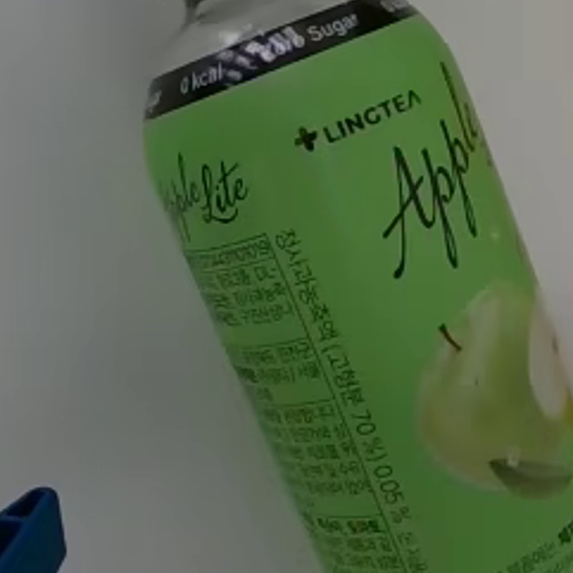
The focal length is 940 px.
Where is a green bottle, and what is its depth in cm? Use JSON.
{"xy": [348, 219], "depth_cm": 15.5}
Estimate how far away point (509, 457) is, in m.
0.17
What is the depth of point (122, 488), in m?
0.20
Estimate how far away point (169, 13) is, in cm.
20.3
